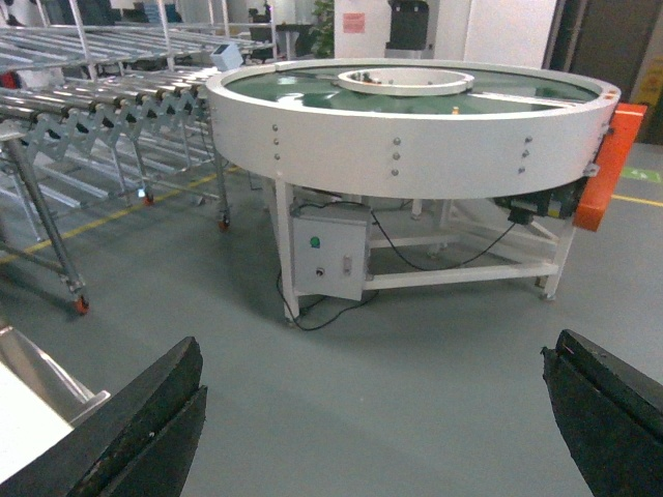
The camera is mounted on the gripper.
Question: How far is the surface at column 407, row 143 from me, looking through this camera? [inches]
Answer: Around 46.4 inches.

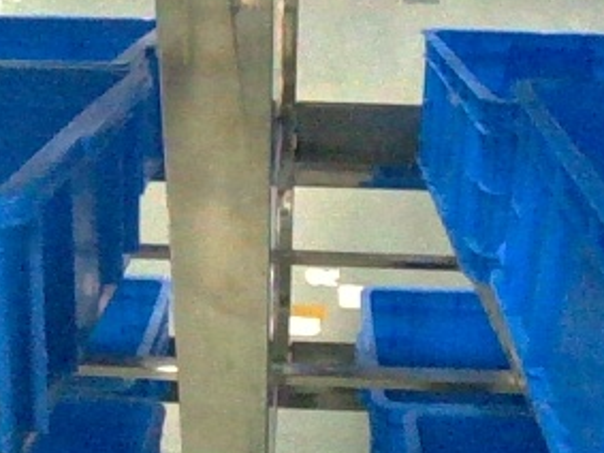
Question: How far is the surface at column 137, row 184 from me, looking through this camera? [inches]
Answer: Around 29.3 inches.

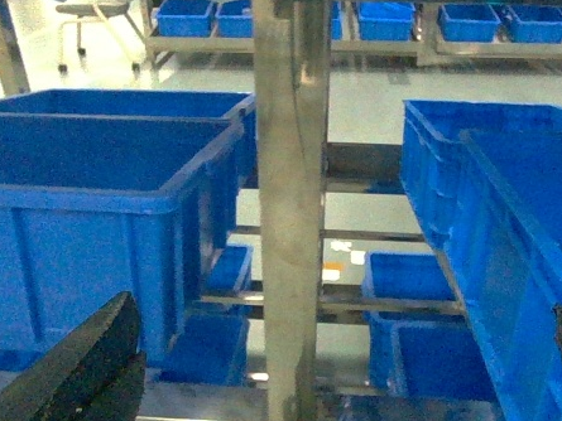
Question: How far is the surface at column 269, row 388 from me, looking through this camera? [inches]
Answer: Around 16.3 inches.

